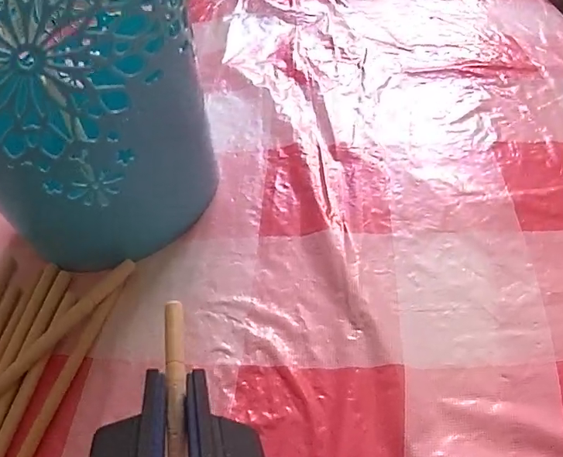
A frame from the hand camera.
Operator: how about the spot at column 190, row 280, is it farther than 250 millimeters from the camera
True or false?
Robot: False
Operator: What's the depth to the spot at column 80, row 40? Answer in millimetres. Roughly is fine. Leave out the unit.
Robot: 121
Operator: Estimate depth: the spot at column 6, row 276. Answer in millimetres. Roughly is fine. Leave out the unit.
Robot: 195
Operator: Tell me how far it is between the spot at column 190, row 280 and the spot at column 6, row 276. Answer in millimetres. Roughly is fine. Leave out the unit.
Robot: 93
Operator: What distance separates the spot at column 12, row 211 from the camera? Answer in millimetres. Roughly is fine. Leave out the unit.
Robot: 165
Operator: How much distance lies between the spot at column 465, row 314 and the spot at column 80, row 40, point to point? Answer in millimetres. Roughly is fine. Leave out the unit.
Robot: 150
Operator: How far does the spot at column 537, row 84 lie from the point of view of this shot? Answer in millimetres. Roughly is fine. Leave out the unit.
Robot: 242
